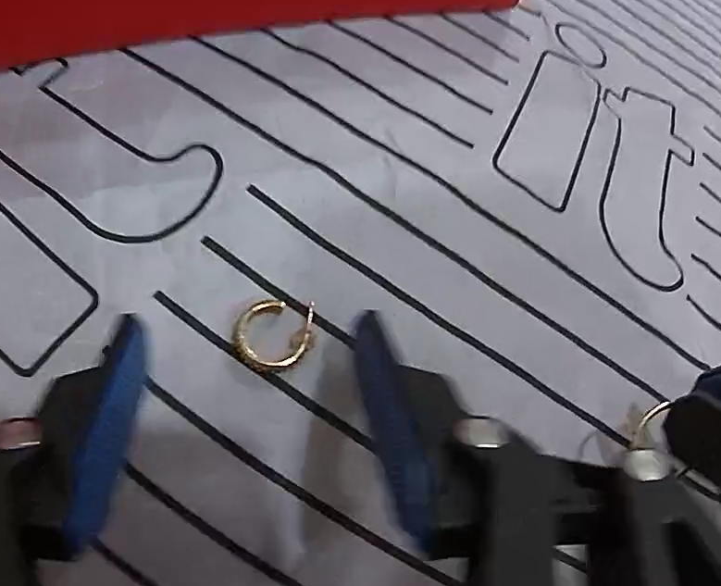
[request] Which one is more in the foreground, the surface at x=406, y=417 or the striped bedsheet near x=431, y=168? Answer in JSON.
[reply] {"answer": "surface at x=406, y=417"}
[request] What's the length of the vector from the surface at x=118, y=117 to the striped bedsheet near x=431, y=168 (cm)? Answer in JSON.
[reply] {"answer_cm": 9.3}
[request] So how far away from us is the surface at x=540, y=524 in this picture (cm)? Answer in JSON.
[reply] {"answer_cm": 6.9}
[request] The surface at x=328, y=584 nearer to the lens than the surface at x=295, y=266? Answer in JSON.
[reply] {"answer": true}
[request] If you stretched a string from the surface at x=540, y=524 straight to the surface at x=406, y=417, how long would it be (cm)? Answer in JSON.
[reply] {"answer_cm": 3.1}
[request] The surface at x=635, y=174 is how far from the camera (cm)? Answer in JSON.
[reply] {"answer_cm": 18.9}
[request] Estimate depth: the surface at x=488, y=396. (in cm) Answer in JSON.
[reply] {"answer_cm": 14.3}
